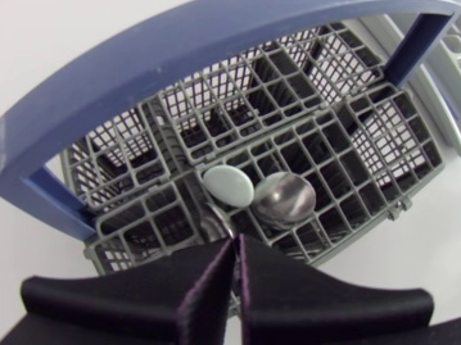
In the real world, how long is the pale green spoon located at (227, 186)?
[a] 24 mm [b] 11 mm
a

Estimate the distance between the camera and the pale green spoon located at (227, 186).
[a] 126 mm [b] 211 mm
a

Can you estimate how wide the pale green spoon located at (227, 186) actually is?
17 mm

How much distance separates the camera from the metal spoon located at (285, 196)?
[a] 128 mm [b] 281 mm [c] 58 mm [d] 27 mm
a

